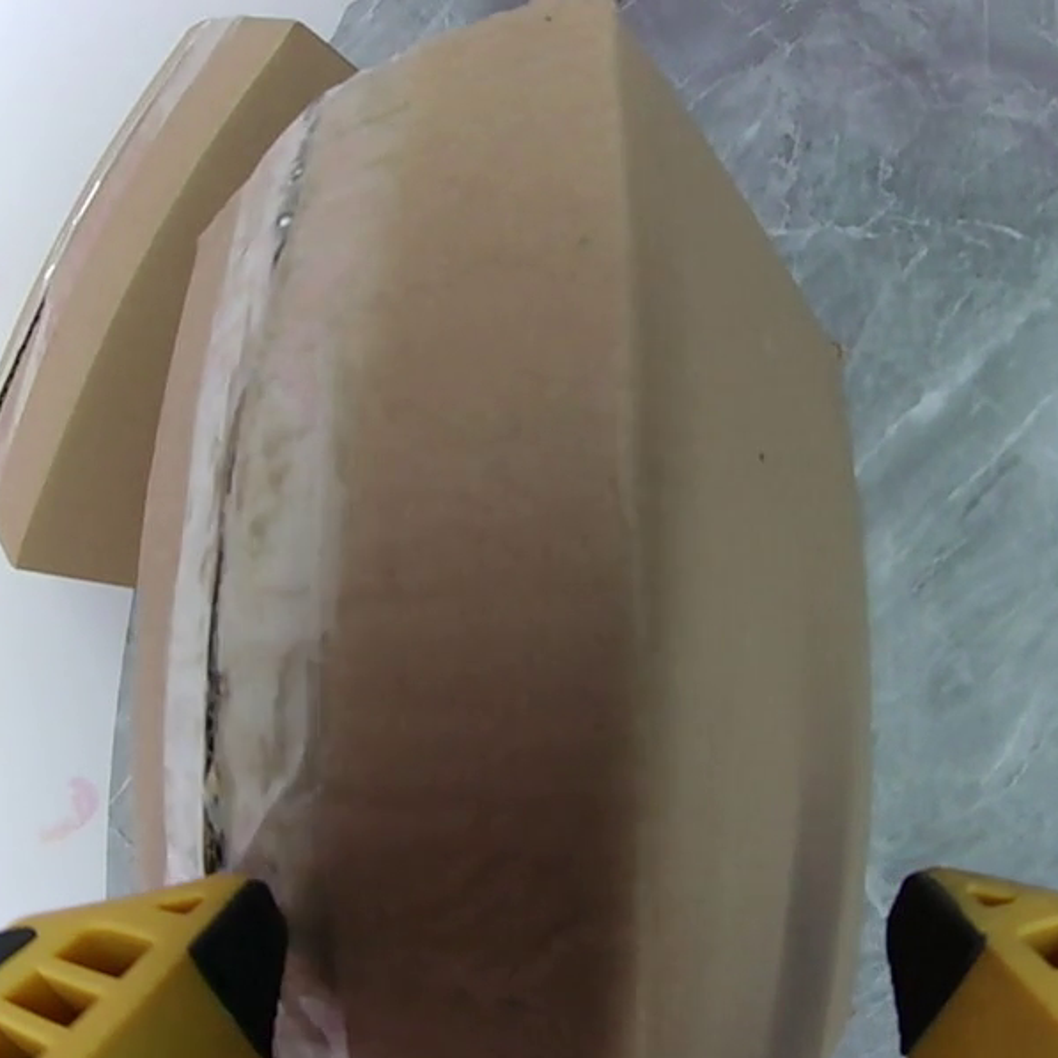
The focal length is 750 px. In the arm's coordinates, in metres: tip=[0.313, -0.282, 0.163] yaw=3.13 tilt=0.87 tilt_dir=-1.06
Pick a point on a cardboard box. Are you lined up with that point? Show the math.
Cardboard box: pixel (64, 435)
Spot straight below the gripper: (611, 919)
Offset right in the image ≈ -0.219 m
Offset up in the image ≈ 0.119 m
Image right, in the arm's axes = (cos(yaw), sin(yaw)) = (cos(3.13), sin(3.13)) = (-1.000, 0.012)
Image up, in the arm's axes = (-sin(yaw), cos(yaw)) = (-0.012, -1.000)
Move = offset right × image right + offset up × image up = -0.219 × (-1.000, 0.012) + 0.119 × (-0.012, -1.000) = (0.218, -0.122) m
Target = tip + move = (0.313, -0.282) + (0.218, -0.122) = (0.531, -0.404) m
Length of the move = √(0.218² + (-0.122)²) = 0.250 m
Lined up (within 0.02 m)? 0.250 ≥ 0.02, so no
